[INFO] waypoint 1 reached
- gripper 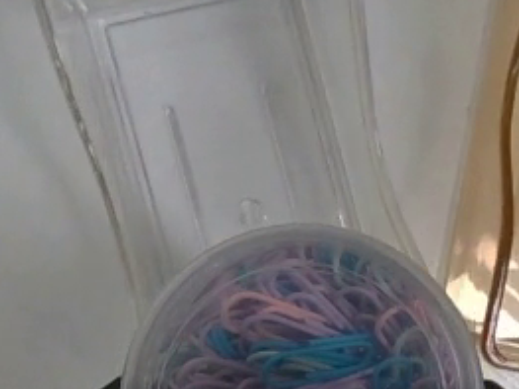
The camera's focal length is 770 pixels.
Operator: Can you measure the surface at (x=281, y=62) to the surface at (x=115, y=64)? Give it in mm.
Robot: About 53 millimeters
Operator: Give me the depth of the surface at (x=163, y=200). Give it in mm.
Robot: About 257 millimeters
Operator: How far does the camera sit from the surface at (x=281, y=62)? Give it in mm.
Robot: About 264 millimeters
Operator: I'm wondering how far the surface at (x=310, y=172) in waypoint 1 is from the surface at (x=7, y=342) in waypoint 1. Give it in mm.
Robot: About 112 millimeters
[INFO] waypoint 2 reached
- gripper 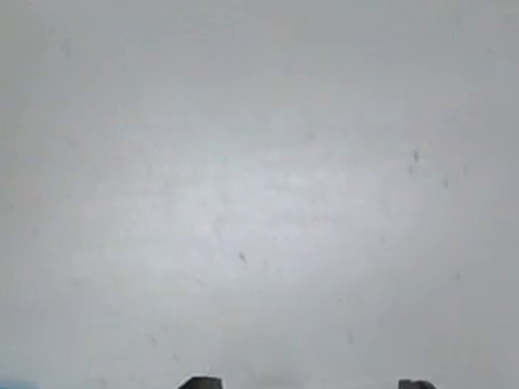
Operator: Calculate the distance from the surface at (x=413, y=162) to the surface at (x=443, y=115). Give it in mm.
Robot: About 29 millimeters
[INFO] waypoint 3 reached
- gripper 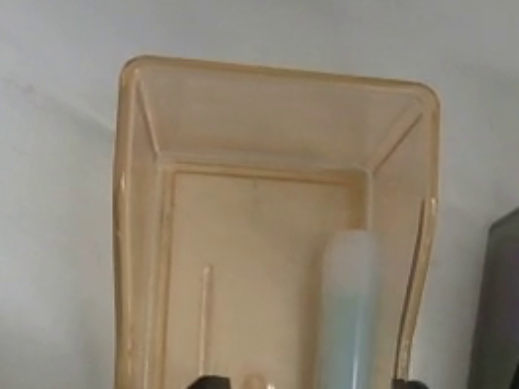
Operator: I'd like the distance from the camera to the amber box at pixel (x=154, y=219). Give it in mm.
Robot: About 252 millimeters
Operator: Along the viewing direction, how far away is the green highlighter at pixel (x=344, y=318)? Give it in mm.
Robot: About 247 millimeters
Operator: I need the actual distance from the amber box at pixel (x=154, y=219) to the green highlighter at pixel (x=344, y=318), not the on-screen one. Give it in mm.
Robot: About 68 millimeters
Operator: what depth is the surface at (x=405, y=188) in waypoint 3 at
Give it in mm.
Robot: About 218 millimeters
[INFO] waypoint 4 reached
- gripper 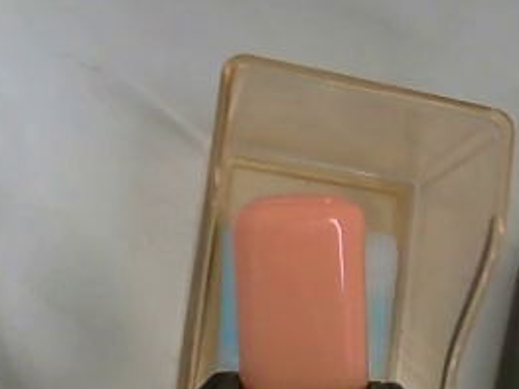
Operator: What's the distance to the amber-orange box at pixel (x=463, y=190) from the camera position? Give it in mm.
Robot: About 231 millimeters
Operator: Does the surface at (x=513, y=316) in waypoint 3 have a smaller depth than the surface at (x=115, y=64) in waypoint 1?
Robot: Yes
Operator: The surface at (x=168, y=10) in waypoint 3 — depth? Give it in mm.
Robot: About 271 millimeters
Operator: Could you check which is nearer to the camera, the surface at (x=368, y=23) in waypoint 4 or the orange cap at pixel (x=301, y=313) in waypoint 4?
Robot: The orange cap at pixel (x=301, y=313) in waypoint 4
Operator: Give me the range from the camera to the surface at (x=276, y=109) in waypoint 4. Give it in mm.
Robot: About 225 millimeters
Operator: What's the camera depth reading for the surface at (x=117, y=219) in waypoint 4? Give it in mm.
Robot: About 252 millimeters
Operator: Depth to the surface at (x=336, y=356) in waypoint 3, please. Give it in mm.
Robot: About 243 millimeters
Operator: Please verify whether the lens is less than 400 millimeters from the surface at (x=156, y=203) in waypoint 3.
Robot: Yes
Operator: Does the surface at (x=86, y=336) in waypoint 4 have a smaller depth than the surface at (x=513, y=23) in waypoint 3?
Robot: Yes
